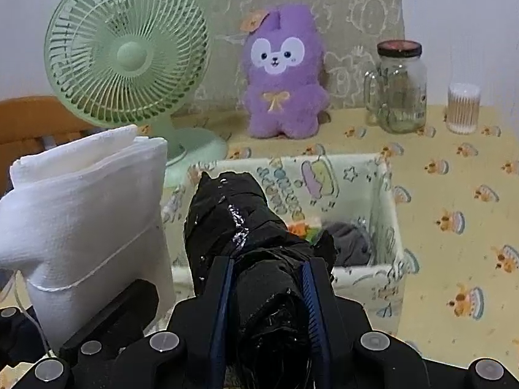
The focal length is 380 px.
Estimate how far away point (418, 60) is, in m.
0.524
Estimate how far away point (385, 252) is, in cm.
26.5
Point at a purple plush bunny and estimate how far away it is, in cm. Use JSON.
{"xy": [286, 73], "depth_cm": 57.9}
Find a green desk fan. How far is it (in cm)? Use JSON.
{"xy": [130, 55], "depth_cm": 40.3}
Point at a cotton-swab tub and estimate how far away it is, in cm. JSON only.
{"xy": [464, 108], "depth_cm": 53.5}
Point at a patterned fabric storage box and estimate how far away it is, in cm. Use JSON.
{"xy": [384, 208], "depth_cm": 29.2}
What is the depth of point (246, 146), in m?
0.621
